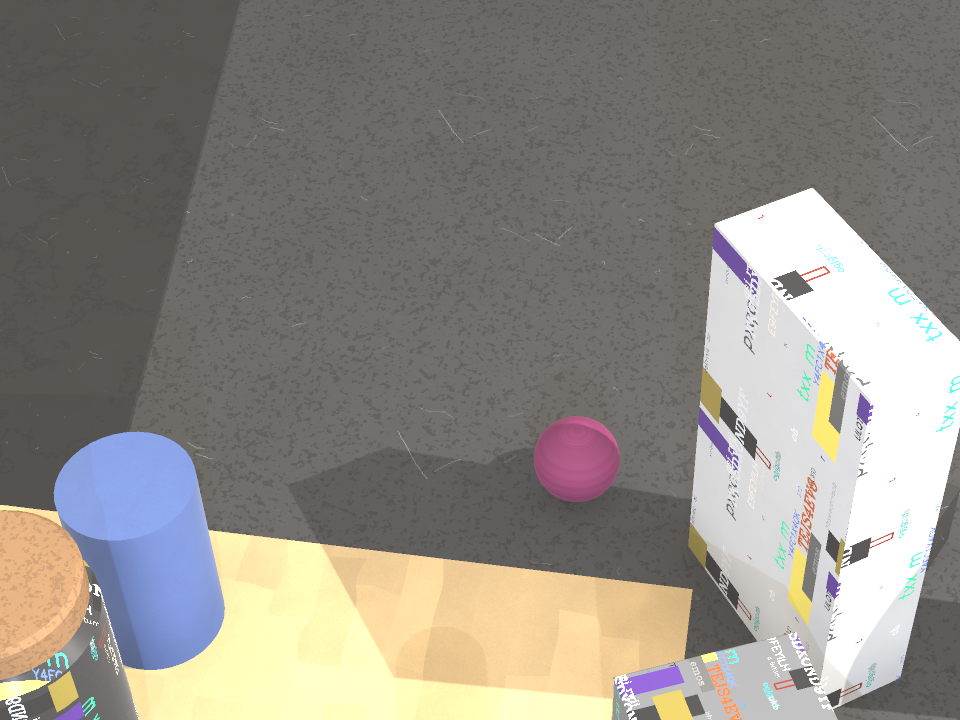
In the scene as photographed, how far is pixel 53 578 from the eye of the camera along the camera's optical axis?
1.952 feet

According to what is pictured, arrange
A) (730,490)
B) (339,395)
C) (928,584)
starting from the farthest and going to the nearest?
(339,395), (928,584), (730,490)

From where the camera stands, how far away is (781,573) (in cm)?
69.0

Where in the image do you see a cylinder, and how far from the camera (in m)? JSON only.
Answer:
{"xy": [144, 545], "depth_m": 0.680}

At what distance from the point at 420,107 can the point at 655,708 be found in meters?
0.444

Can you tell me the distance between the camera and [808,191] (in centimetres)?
64.7

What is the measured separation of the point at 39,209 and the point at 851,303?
1687mm

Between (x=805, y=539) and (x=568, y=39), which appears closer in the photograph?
(x=805, y=539)

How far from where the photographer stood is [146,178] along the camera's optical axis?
2.193 m

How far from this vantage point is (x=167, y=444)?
2.318 feet

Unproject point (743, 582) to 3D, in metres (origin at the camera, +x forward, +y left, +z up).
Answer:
(0.727, -0.105, -0.088)

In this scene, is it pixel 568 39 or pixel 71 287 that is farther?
pixel 71 287

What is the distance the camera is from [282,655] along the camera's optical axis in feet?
2.421

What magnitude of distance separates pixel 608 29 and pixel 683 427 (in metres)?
0.299

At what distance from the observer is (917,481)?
2.051 ft

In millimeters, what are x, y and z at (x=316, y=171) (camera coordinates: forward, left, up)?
(946, 84, 97)

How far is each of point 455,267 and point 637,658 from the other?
242 millimetres

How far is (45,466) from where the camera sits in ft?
6.172
